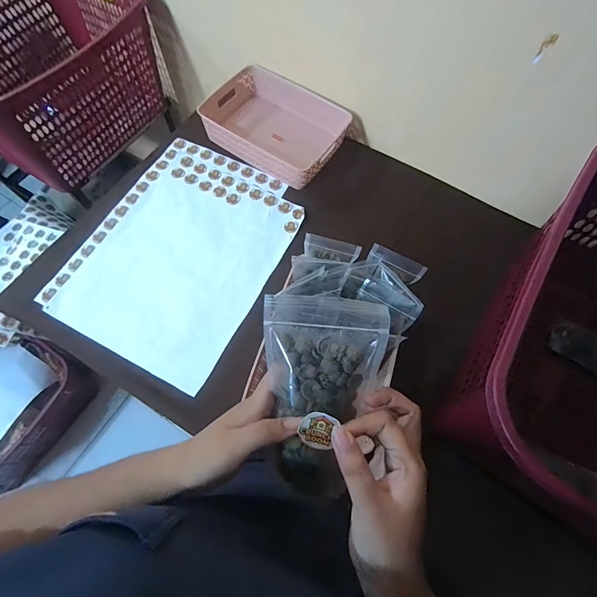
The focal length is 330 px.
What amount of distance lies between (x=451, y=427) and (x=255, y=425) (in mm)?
598

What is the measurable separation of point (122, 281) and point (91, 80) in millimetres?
545

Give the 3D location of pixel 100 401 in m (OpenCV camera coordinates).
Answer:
(-0.783, 0.405, 1.321)

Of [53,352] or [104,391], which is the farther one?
[104,391]

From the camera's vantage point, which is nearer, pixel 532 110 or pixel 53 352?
pixel 532 110

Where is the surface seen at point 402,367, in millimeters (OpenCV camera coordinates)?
(259, 171, 834)

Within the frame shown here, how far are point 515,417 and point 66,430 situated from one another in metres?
1.486

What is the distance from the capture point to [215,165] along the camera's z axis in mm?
829

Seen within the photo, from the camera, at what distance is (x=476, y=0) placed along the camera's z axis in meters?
0.748

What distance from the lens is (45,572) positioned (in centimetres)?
17.3

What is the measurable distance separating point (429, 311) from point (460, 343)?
11.0cm

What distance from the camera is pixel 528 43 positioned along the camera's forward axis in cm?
73.2

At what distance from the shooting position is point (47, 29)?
1.023 metres

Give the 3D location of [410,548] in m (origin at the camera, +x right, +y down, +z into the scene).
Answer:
(0.078, 0.174, 0.233)

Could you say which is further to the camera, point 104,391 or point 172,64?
point 104,391

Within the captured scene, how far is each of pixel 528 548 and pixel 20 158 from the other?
131.8cm

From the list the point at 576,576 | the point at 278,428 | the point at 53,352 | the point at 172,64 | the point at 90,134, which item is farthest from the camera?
the point at 53,352

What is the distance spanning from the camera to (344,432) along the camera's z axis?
9.67 inches

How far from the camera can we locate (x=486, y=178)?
81.0cm

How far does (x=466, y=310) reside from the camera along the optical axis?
2.596 ft

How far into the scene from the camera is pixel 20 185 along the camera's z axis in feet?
5.404

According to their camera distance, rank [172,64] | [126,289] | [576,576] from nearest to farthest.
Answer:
1. [576,576]
2. [126,289]
3. [172,64]

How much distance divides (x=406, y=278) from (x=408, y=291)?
0.038m
